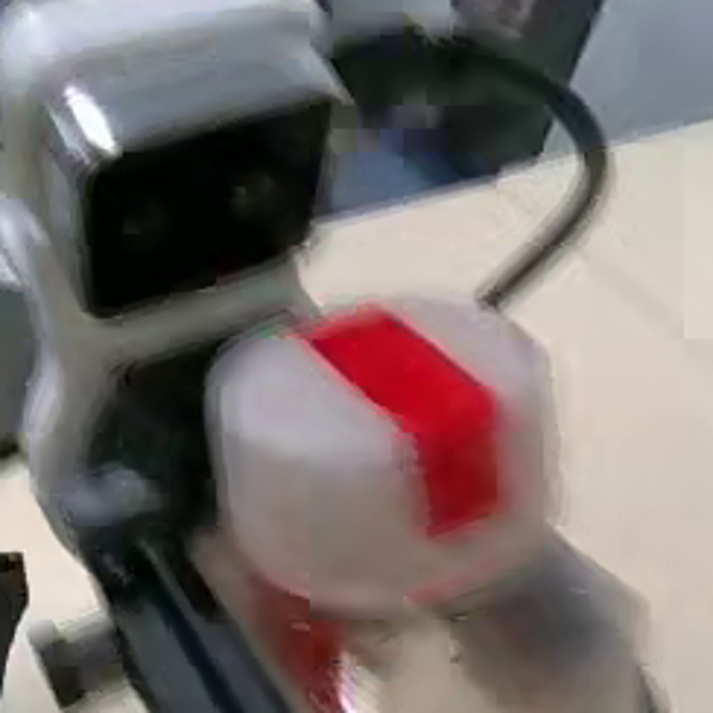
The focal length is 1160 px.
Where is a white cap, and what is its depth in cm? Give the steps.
Pixel: (384, 433)
Edge pixels: (220, 474), (552, 441)
Size in pixels = sqrt((552 - 220)^2 + (474 - 441)^2) = 334 px
Real size: about 3.9 cm
Depth = focal length * real size / size in pixels = 1160 * 3.9 / 334 = 13.5 cm
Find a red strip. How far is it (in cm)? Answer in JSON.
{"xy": [442, 407], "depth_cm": 12.6}
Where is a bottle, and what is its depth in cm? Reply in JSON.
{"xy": [352, 501], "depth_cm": 12.6}
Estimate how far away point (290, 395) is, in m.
0.13
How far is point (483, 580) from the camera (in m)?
0.14
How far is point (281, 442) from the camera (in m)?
0.13
